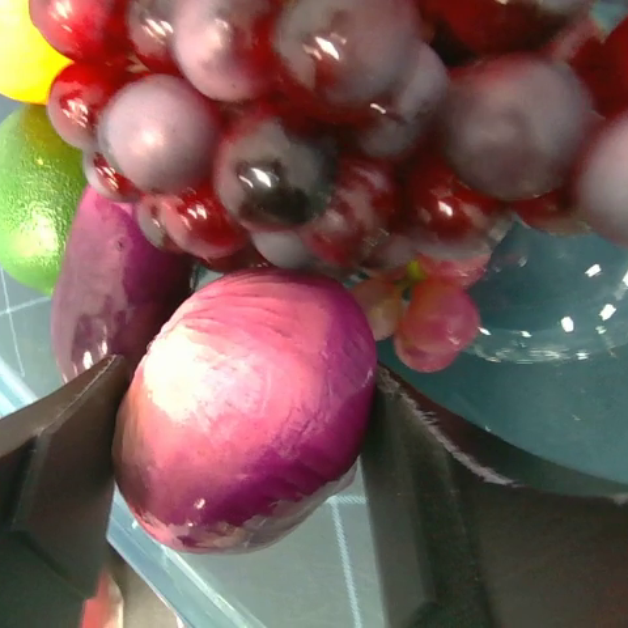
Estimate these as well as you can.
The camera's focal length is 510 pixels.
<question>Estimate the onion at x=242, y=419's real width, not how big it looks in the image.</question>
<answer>5.1cm</answer>
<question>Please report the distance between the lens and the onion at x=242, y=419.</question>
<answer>9.7cm</answer>
